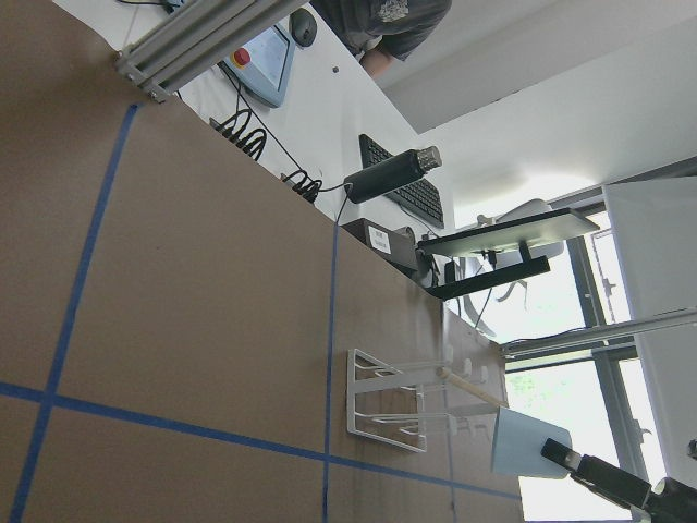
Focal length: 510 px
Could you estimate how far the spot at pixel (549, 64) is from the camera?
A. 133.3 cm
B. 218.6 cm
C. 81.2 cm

B

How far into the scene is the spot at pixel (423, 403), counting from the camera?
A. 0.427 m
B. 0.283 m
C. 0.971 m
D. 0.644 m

C

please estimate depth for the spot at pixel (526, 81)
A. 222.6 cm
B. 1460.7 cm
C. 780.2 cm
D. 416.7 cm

A

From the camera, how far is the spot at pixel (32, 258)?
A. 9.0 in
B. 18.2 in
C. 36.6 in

B

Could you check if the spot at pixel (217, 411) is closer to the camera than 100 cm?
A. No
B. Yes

B

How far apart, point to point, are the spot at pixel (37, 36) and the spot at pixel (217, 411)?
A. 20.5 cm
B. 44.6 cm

B

